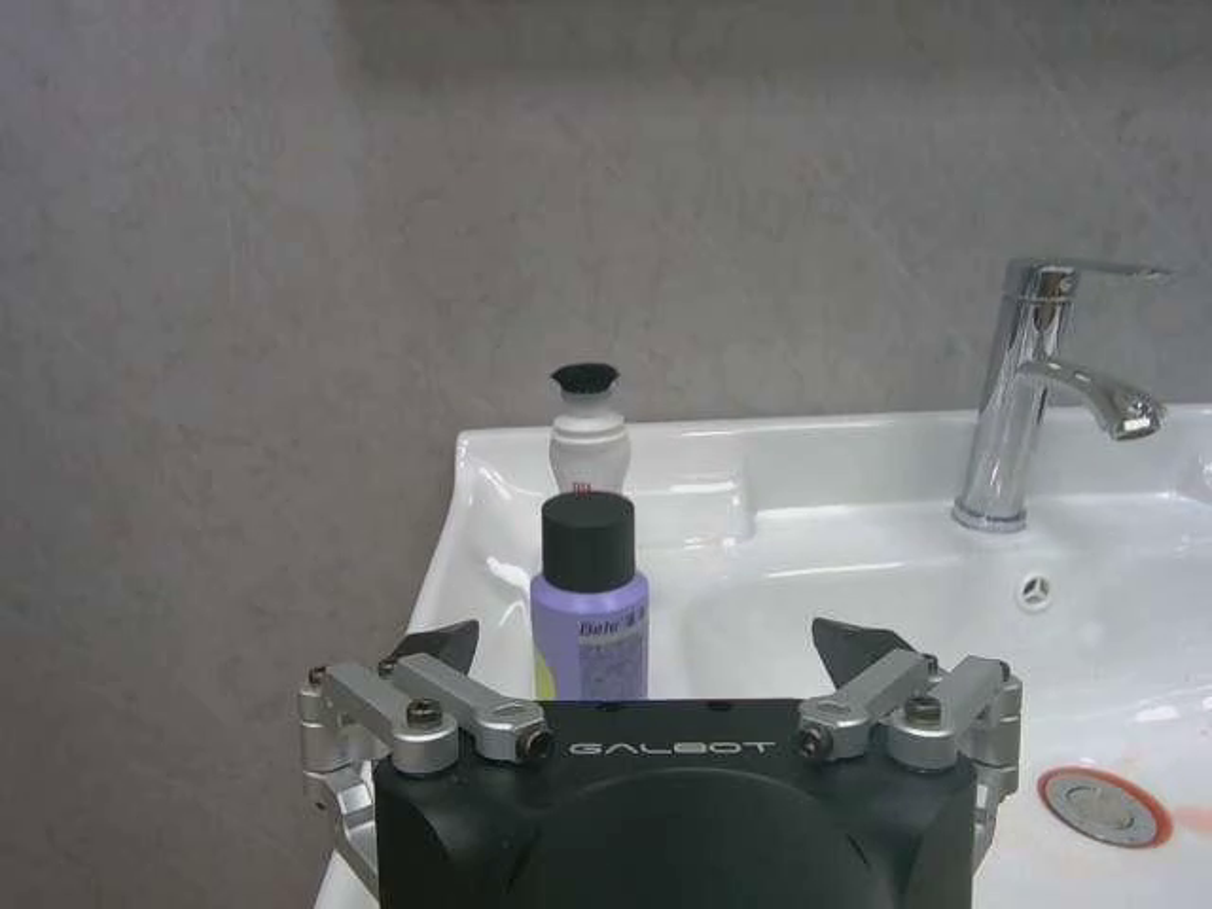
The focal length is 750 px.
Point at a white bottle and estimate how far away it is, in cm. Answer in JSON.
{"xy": [591, 445], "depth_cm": 38.2}
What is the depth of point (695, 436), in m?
0.566
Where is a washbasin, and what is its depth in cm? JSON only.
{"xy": [777, 525], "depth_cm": 55.8}
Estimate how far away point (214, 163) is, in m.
0.502
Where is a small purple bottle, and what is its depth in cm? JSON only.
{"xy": [591, 591], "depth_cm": 26.5}
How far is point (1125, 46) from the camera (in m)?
0.526
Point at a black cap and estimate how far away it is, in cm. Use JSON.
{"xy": [588, 525], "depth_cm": 26.1}
